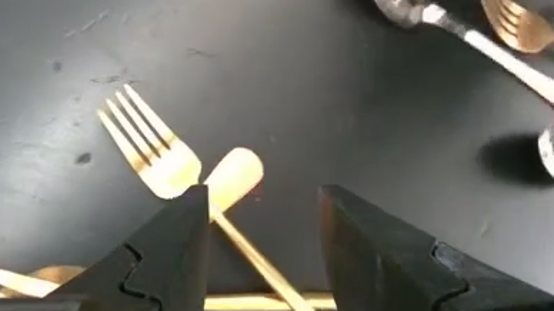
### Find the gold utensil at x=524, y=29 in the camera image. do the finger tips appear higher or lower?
In the camera image, the finger tips appear lower than the gold utensil at x=524, y=29.

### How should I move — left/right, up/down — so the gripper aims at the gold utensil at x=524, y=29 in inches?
About 6.6 inches to the right and 0.7 inches up.

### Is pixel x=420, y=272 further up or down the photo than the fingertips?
In the photo, pixel x=420, y=272 appears further down.

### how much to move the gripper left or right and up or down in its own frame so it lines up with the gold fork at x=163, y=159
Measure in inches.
The sideways and vertical offset from the gripper's axis to the gold fork at x=163, y=159 is 1.5 inches to the left and 1.2 inches down.

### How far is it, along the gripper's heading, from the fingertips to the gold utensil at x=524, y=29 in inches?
7.0 inches ahead.

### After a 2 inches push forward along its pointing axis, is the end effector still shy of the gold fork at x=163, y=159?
yes

